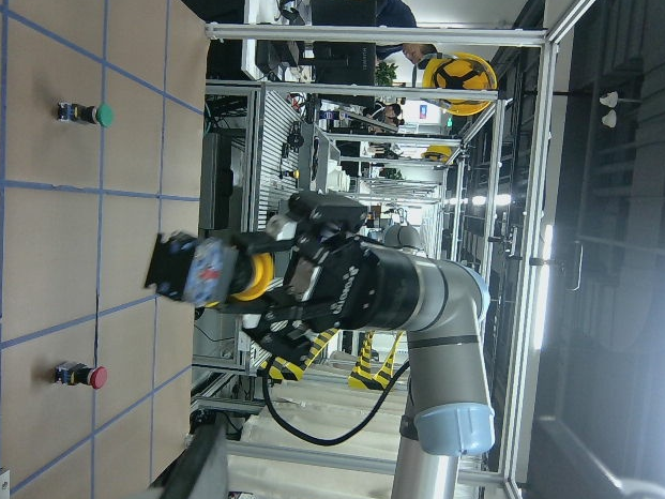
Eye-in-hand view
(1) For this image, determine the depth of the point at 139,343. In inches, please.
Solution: ~45.0 in
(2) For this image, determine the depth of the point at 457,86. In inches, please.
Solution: ~81.4 in
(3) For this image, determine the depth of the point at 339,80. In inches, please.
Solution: ~97.5 in
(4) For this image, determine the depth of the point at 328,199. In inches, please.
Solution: ~15.1 in
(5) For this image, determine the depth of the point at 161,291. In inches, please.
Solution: ~13.0 in
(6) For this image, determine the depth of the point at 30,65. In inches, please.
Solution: ~29.6 in
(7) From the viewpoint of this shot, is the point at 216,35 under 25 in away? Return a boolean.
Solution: false
